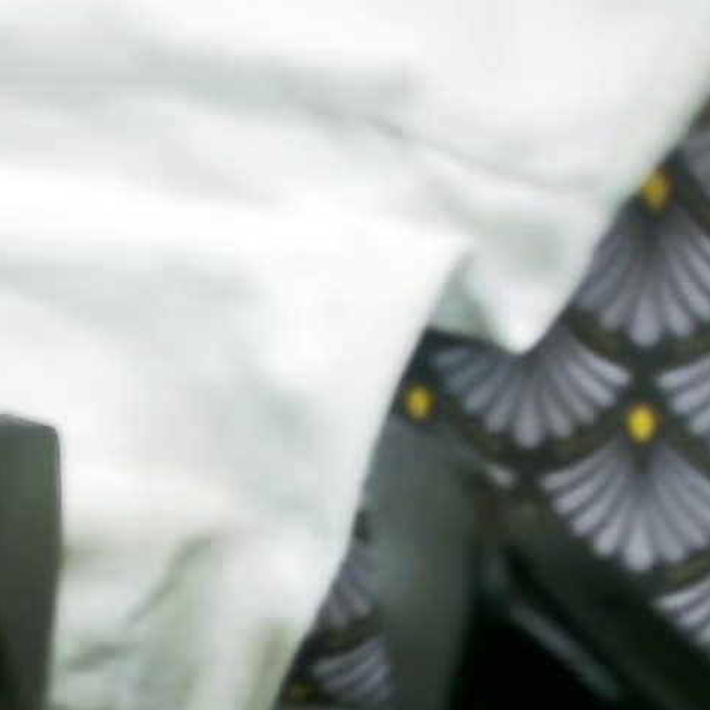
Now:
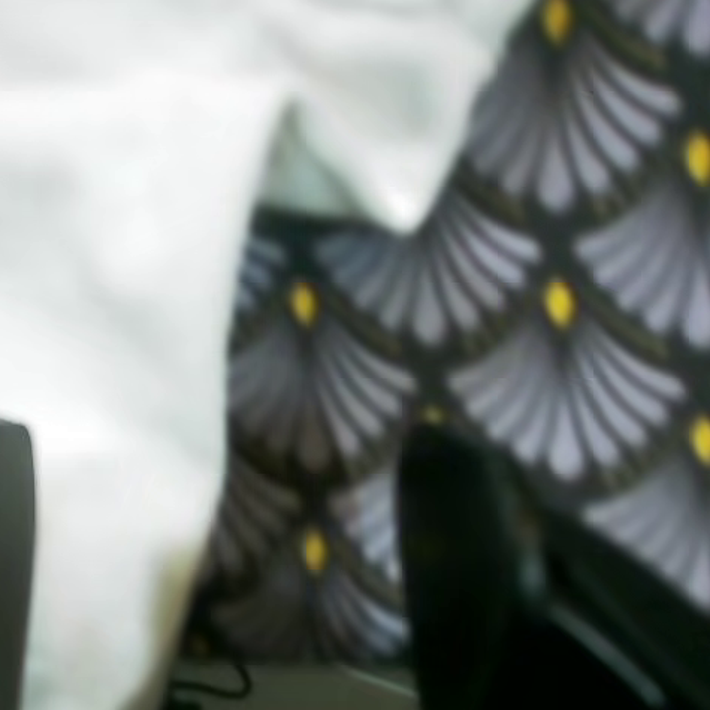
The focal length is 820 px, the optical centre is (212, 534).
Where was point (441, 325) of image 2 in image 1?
[539, 432]
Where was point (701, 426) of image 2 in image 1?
out of view
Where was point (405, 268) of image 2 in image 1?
[513, 382]
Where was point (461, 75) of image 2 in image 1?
[581, 234]
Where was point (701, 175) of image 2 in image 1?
out of view
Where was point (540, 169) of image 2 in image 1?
[633, 312]
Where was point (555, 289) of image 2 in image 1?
[638, 412]
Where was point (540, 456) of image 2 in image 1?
[616, 550]
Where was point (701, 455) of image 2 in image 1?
out of view
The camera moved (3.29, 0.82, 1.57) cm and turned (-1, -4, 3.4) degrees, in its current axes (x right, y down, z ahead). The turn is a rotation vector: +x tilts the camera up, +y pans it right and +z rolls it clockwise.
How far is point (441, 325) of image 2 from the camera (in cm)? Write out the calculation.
In image 1: (539, 432)
Lens distortion: small
With the camera's turn undone = (539, 432) rotated by (1, 4, -3.4) degrees = (601, 392)
Disparity in x = 601 − 441 = 160 px
Pixels from centre = 601 − 212 = 389 px
Depth = (focal length × move right − pixels from centre × move ahead) ÷ disparity = (820 × 3.29 − 389 × 1.57) ÷ 160 = (2697.8 − 610.73) ÷ 160 = 2087.07 ÷ 160 = 13.0 cm
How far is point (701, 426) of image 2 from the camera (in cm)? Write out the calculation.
In image 1: out of view, so can't triangulate
Depth by eye ≈ 12.2 cm
